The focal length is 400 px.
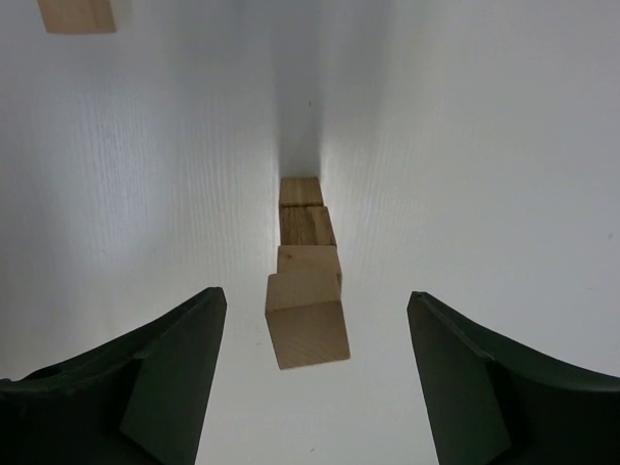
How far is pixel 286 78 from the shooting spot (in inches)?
11.18

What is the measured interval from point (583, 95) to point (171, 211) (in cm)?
33.0

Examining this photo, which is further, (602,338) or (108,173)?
(602,338)

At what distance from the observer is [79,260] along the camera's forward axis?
333mm

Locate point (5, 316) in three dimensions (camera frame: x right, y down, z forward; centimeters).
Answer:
(-26.5, 7.3, 35.2)

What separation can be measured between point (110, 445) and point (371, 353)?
34.3 cm

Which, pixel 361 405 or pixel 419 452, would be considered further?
pixel 419 452

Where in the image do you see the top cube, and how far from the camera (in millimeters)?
[307, 335], 157 millimeters

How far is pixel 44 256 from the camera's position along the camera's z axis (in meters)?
0.330

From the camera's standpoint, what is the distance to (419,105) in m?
0.296

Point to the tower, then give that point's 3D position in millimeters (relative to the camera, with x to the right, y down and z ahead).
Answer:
(305, 232), at (-2, 0, 222)

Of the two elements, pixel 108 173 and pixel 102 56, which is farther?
pixel 108 173

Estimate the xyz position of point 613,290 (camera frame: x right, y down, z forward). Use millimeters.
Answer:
(293, 56, 374)

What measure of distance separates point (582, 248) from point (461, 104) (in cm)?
18.2

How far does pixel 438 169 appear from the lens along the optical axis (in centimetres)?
31.6

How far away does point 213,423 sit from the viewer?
0.419 meters

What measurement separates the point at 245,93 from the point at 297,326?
19.3 cm

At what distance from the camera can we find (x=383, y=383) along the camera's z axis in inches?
16.03

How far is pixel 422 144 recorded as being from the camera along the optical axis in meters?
0.308
